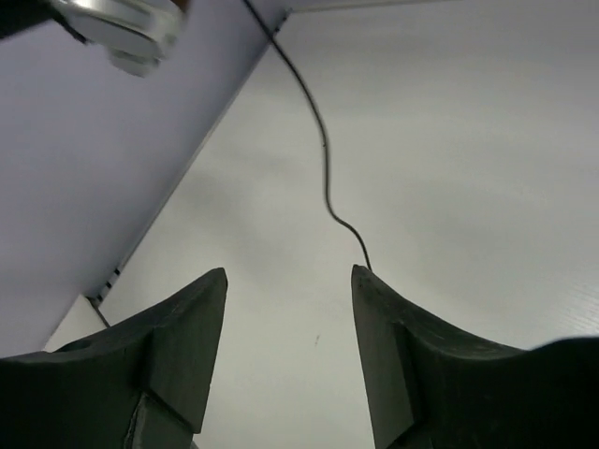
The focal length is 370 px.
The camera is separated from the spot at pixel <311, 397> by 15.4 inches.
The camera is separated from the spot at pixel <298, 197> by 20.8 inches.
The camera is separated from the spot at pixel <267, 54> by 29.5 inches.
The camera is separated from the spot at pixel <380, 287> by 4.6 inches.
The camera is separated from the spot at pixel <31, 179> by 23.9 inches.
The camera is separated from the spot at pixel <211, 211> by 24.4 inches.
